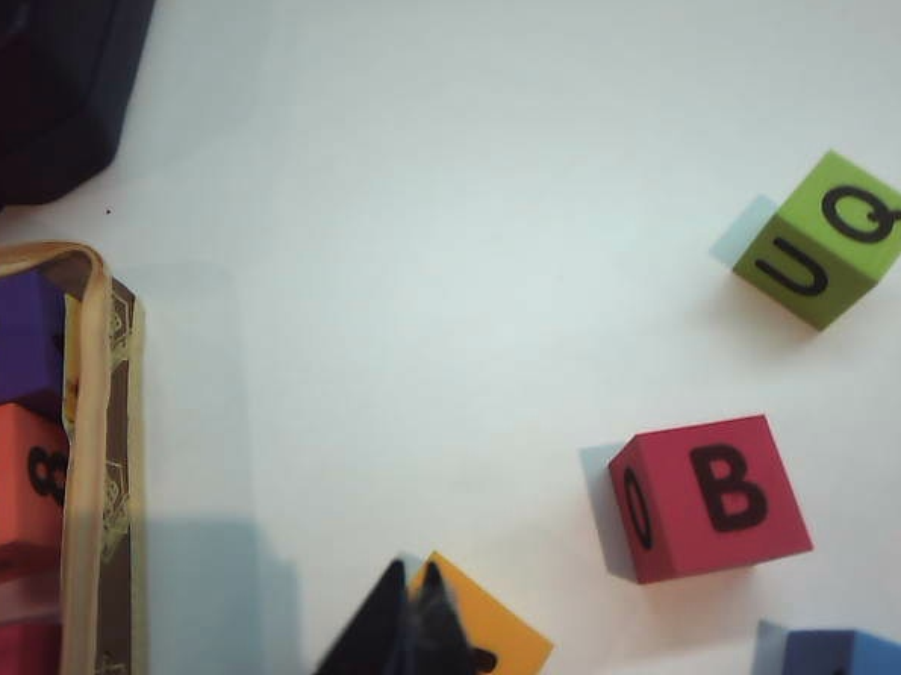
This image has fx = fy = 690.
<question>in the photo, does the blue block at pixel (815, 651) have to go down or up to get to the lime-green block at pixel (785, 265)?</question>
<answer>up</answer>
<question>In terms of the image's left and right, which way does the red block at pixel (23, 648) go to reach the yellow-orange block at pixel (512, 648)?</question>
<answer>right</answer>
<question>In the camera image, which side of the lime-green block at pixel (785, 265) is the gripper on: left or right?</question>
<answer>left</answer>
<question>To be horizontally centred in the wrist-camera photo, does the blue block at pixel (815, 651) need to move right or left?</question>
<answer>left</answer>
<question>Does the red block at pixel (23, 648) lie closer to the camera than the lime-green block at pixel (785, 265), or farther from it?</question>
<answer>closer</answer>
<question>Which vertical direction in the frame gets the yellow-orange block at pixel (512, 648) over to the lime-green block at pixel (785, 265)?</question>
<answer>up</answer>
